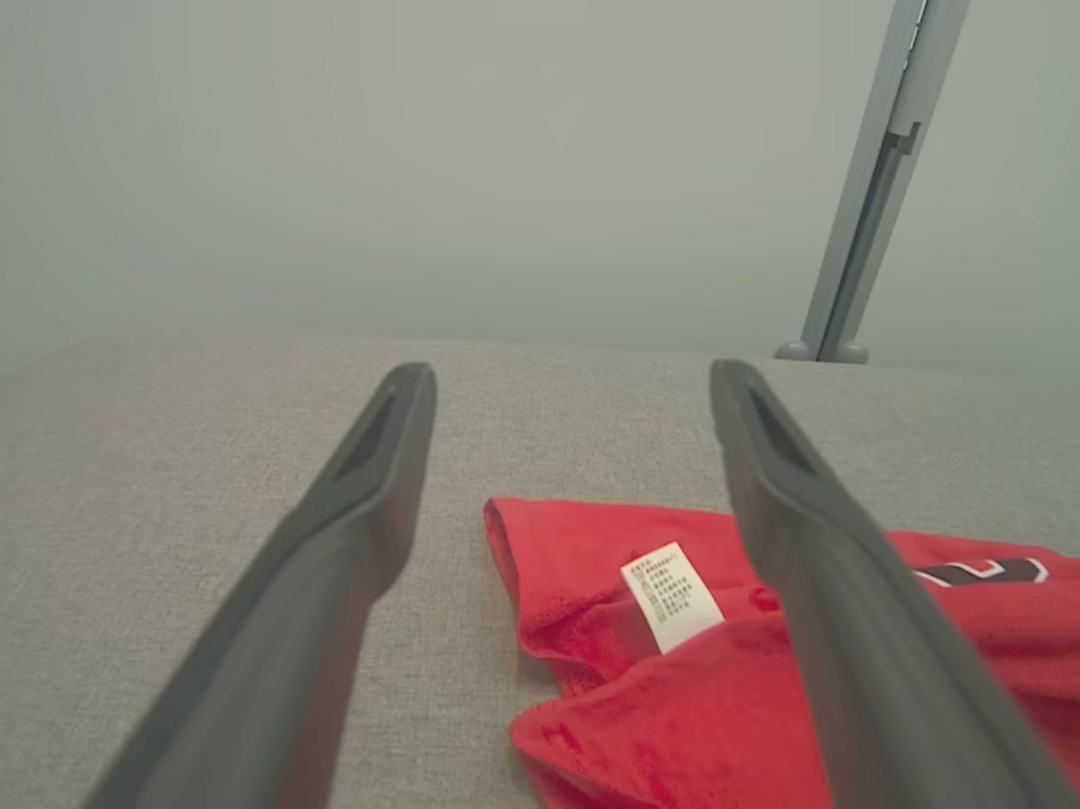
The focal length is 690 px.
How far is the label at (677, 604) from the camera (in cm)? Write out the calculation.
True size ≈ 3.1 cm
Endpoints: (651, 553), (693, 636)
Size in pixels = √((693 − 651)² + (636 − 553)²) = 93 px
Depth = focal length × true size / size in pixels = 690 × 3.1 / 93 = 23.0 cm
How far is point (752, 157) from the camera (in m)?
0.719
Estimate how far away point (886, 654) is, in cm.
6.1
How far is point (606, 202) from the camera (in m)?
0.730
